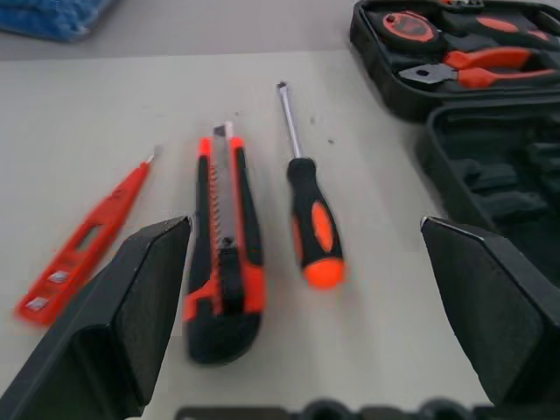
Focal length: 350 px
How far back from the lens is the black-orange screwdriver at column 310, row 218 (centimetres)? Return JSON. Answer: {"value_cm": 20}
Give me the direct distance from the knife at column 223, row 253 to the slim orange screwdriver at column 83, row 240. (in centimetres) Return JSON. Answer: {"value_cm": 8}
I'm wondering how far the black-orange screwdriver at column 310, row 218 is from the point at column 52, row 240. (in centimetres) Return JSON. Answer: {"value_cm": 14}
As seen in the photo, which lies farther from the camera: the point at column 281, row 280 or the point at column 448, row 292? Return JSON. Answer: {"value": "point at column 281, row 280"}
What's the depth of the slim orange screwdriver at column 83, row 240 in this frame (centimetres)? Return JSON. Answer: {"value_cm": 19}
